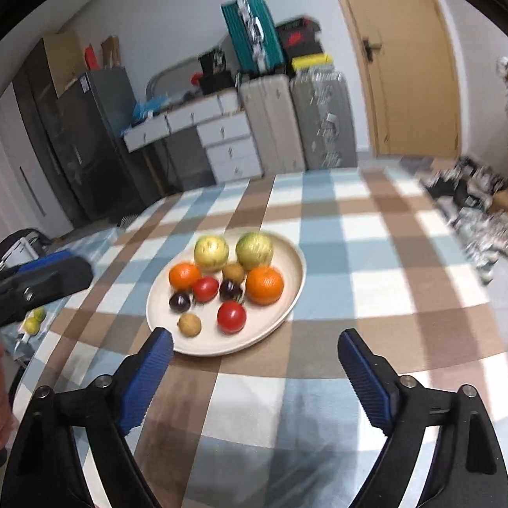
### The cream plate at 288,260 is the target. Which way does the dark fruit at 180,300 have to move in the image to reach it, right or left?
right

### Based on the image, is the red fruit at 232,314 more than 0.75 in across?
Yes.

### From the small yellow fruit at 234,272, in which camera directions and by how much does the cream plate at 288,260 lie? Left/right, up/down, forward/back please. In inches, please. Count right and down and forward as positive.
[2.7, -0.6, 0.3]

